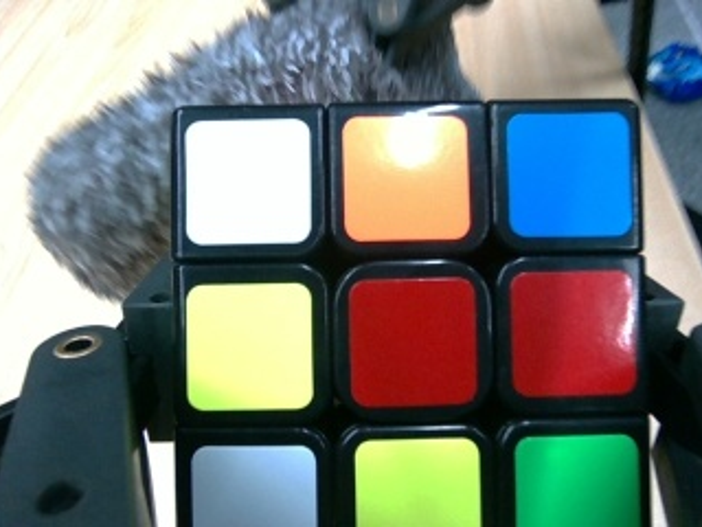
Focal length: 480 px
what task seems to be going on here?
it looks like a gripper is holding or grasping a puzzle cube.

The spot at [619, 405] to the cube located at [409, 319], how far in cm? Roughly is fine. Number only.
3

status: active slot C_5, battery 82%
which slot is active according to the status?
the active slot is C_5.

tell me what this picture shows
a close-up of a puzzle cube with colored stickers between black gripper fingers, with something grey and fuzzy on a light wood surface behind it.

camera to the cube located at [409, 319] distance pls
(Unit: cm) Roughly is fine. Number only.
7

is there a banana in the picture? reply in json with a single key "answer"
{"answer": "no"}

